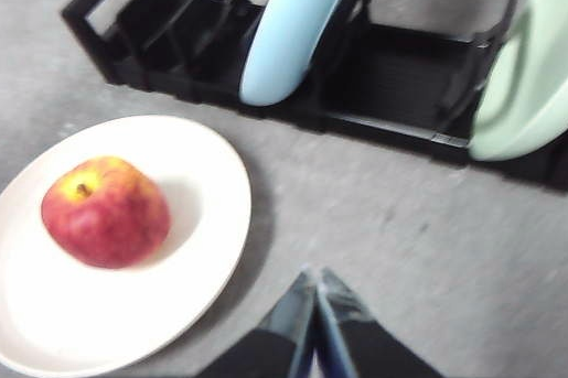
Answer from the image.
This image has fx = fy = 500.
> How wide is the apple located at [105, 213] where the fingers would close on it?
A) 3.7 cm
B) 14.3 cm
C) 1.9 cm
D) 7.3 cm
D)
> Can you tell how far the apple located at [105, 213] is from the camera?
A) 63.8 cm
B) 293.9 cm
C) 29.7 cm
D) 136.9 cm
C)
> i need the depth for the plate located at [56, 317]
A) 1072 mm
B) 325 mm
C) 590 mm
B)
